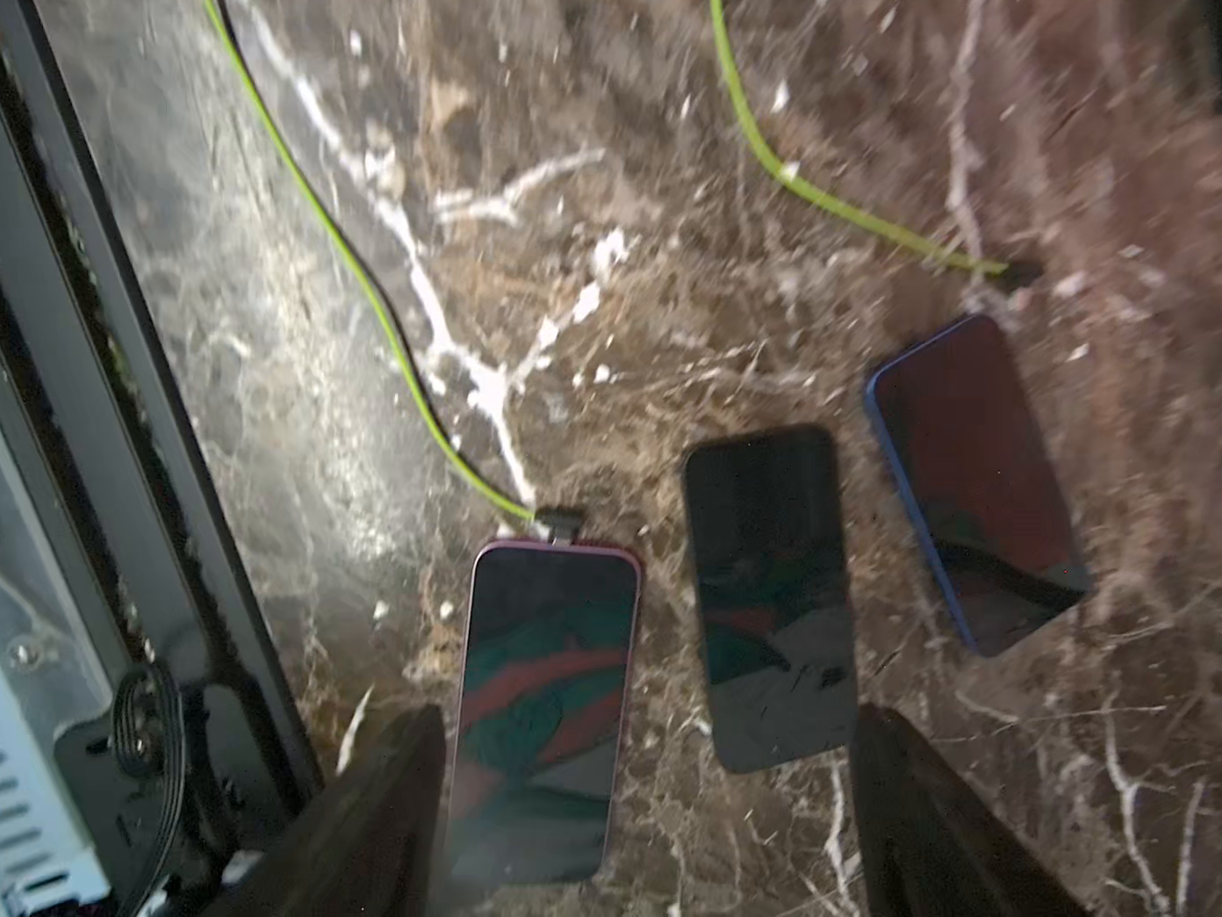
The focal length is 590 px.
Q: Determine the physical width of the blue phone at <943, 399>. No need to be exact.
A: ~7 centimeters.
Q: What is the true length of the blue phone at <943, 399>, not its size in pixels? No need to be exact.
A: ~15 centimeters.
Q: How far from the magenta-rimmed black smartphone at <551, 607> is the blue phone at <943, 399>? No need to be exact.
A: ~19 centimeters.
